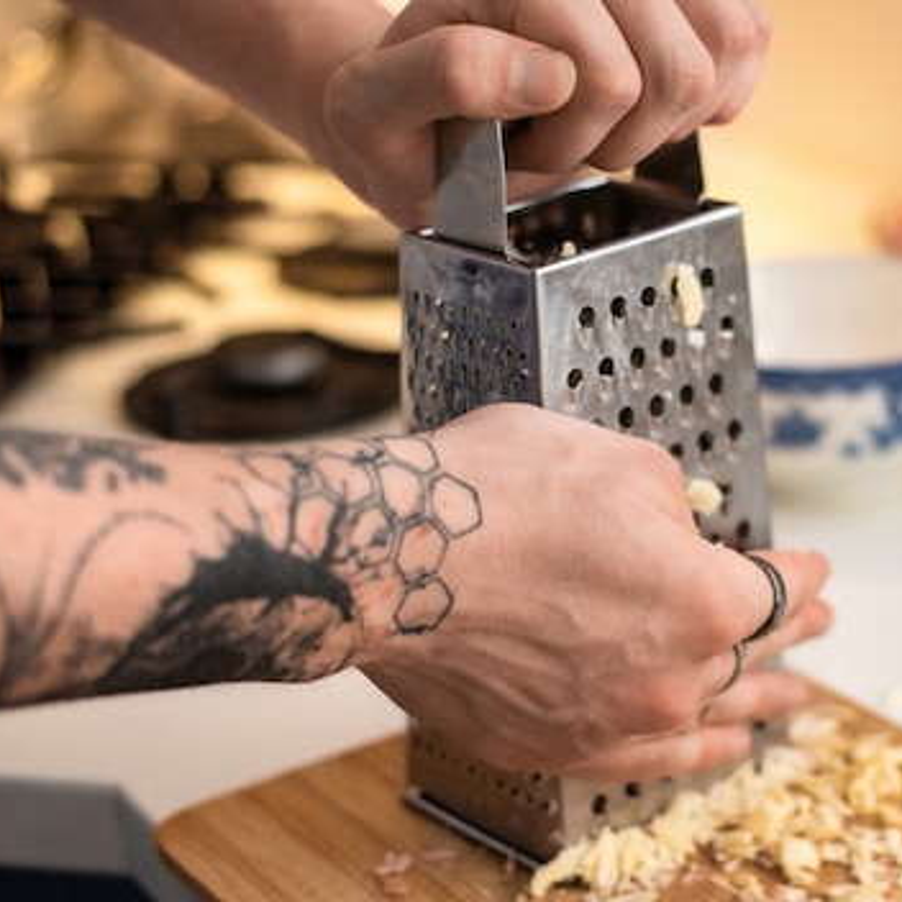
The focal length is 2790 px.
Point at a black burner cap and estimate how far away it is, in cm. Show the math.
Pixel: (265, 388)
Opposite edges: (126, 403), (395, 375)
Size in pixels = √((395 − 126)² + (403 − 375)²) = 270 px
True size ≈ 12.1 cm
Distance from the camera = focal length × true size ÷ size in pixels = 2790 × 12.1 ÷ 270 = 125.0 cm
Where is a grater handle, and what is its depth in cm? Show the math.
Pixel: (490, 167)
Opposite edges: (436, 185), (703, 167)
Size in pixels = √((703 − 436)² + (185 − 167)²) = 268 px
True size ≈ 8.3 cm
Distance from the camera = focal length × true size ÷ size in pixels = 2790 × 8.3 ÷ 268 = 86.4 cm
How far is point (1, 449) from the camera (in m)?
0.751
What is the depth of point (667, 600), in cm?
84.2
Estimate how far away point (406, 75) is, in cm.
84.9
